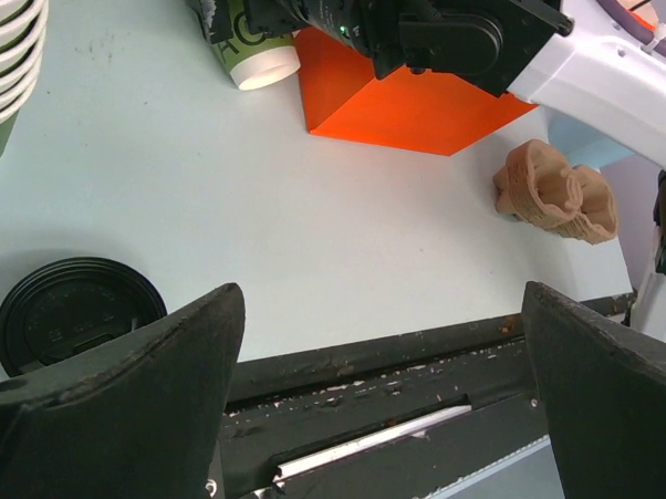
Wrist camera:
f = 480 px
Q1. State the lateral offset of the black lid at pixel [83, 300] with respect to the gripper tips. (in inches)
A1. left: 7.7

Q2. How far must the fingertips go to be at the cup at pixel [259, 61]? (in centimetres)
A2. 32.3

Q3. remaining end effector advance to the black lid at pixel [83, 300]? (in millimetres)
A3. 82

